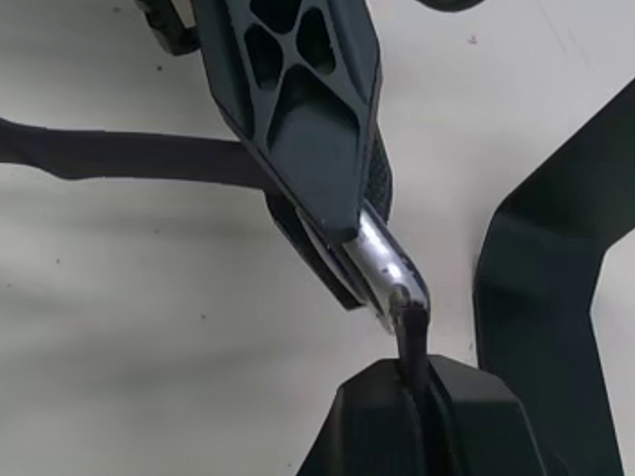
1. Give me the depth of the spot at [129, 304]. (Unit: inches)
About 7.6 in.
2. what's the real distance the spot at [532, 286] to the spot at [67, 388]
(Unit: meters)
About 0.162 m.
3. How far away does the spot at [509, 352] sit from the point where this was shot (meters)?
About 0.234 m.
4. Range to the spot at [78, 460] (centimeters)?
About 16.5 cm.
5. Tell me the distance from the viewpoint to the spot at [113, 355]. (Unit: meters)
About 0.183 m.
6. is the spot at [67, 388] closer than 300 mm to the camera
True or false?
True.
